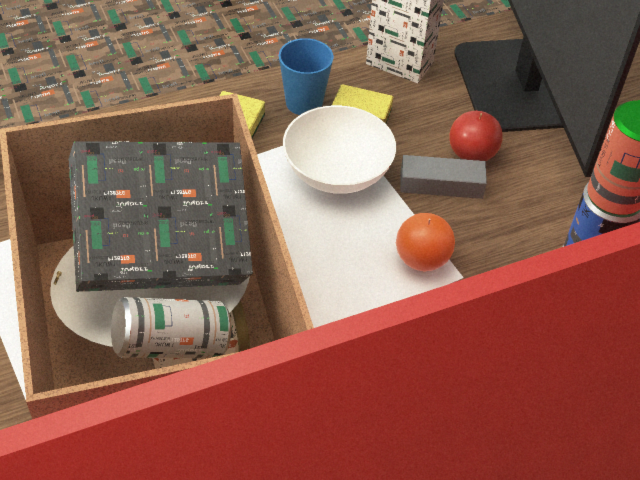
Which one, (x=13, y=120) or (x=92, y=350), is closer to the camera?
(x=92, y=350)

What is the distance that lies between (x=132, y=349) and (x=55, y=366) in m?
0.236

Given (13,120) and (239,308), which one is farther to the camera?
(13,120)

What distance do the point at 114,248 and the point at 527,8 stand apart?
798 mm

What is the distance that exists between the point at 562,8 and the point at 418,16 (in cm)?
23.8

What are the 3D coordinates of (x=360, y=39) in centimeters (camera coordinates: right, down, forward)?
(11.2, -55.4, 271.7)

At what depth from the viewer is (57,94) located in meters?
2.522

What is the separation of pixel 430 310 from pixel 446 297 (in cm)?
1.9

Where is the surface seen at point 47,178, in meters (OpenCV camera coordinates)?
(-0.358, -0.081, 1.291)

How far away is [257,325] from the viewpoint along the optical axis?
51.46 inches

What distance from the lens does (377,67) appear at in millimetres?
1662

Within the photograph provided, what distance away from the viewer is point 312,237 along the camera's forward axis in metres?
1.414

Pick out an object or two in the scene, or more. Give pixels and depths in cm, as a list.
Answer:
- block (443,176): 145.7 cm
- can (170,328): 107.5 cm

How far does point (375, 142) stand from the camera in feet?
4.946

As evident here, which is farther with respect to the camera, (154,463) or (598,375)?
(598,375)

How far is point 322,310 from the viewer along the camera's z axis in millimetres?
1331

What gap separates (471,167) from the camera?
1.472 meters

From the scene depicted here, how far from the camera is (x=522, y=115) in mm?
1588
